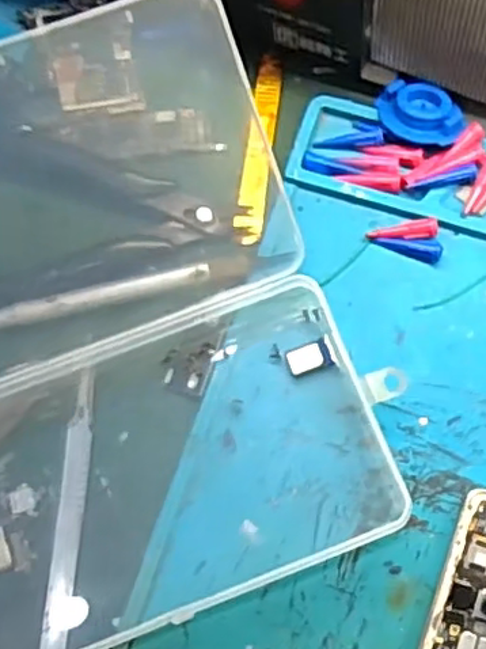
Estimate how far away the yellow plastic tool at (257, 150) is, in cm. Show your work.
Opposite edges: (273, 60), (245, 245)
Real size parallel to the image plane ≈ 7.6 cm
Apparent size = √((273 - 245)² + (245 - 60)²) = 187 px
Focal length ≈ 780 px
Distance from the camera = focal length × real size / apparent size = 780 × 7.6 / 187 = 31.7 cm
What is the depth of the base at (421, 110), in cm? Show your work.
Opposite edges: (376, 116), (464, 116)
Real size parallel to the image plane ≈ 3.5 cm
Apparent size = 464 - 376 = 88 px
Distance from the camera = focal length × real size / apparent size = 780 × 3.5 / 88 = 31.0 cm
